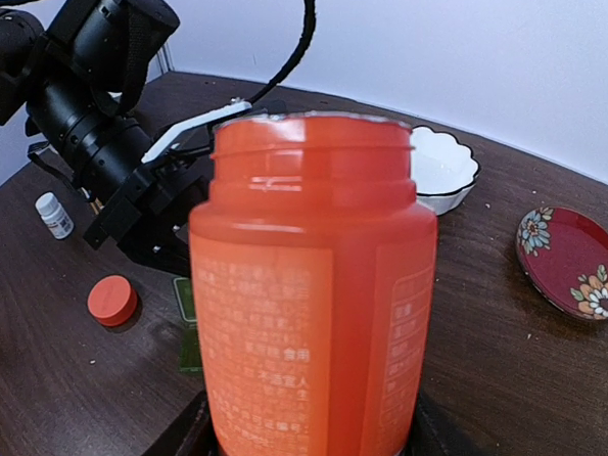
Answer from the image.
- point (514, 206) distance from lens (millimeters): 377
- point (119, 166) depth estimate (millimeters): 196
- nearest to cam (point (55, 317)|point (483, 4)): point (55, 317)
- nearer item, point (461, 442) vs point (445, 343): point (461, 442)
